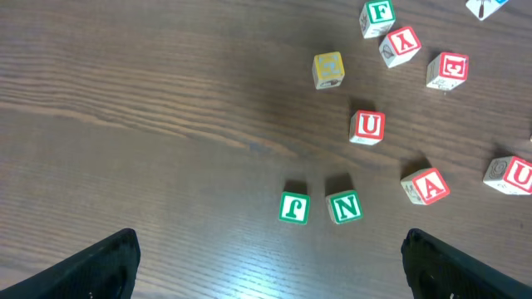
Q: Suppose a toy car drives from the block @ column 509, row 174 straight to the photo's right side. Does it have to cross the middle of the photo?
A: no
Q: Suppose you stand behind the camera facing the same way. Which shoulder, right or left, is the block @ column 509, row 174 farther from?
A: left
